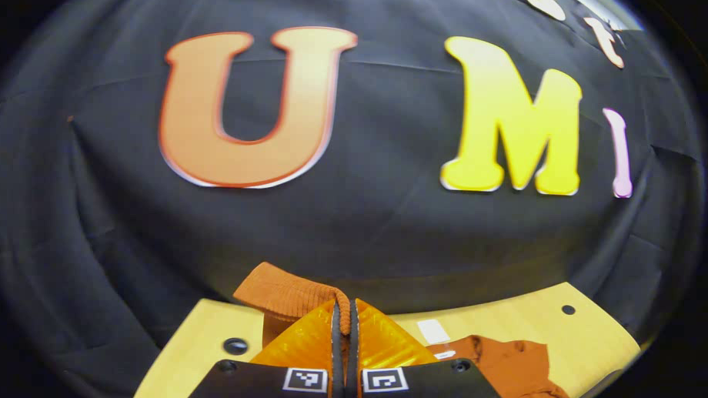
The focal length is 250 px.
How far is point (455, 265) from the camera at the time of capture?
423 mm

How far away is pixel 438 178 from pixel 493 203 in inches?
4.74

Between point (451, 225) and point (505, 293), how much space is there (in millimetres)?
334

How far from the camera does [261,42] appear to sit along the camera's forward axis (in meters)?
0.304

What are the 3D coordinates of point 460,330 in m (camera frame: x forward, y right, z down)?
(0.439, 0.240, 0.332)

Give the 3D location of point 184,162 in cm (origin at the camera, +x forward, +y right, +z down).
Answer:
(33.5, -28.1, -7.1)

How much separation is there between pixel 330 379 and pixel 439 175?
347 mm

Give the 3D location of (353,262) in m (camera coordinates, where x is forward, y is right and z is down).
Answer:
(0.407, 0.000, 0.122)

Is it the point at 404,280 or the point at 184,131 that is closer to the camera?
the point at 184,131

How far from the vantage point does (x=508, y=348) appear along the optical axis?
0.344 m

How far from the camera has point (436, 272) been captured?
0.428 m

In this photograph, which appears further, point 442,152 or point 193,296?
point 193,296

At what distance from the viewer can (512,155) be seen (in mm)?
351

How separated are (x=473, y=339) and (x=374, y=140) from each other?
49.2 cm

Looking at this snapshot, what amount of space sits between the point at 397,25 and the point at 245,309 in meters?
0.724

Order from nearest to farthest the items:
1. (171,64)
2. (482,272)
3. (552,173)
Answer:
1. (171,64)
2. (552,173)
3. (482,272)

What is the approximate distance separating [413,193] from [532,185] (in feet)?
0.792

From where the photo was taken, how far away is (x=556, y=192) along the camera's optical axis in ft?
1.210

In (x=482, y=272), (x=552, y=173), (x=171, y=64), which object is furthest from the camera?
(x=482, y=272)

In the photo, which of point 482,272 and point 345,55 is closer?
point 345,55

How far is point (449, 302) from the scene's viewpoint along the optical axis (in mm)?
491

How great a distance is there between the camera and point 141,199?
1.126ft

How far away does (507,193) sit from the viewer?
37.2 cm
